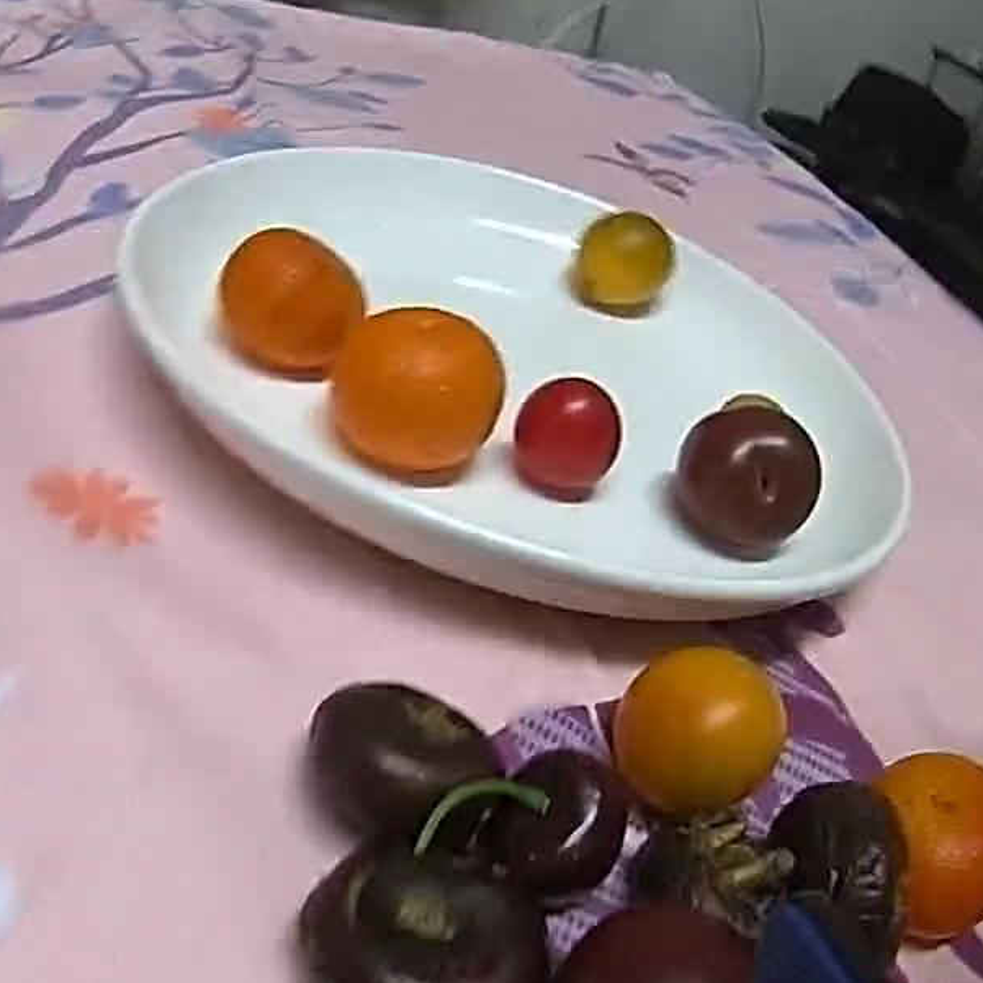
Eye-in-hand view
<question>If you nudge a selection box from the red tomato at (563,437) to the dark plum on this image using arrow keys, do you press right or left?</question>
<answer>right</answer>
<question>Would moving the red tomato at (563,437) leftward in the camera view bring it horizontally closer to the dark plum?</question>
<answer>no</answer>
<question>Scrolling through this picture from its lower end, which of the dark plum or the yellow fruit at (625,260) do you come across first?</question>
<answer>the dark plum</answer>
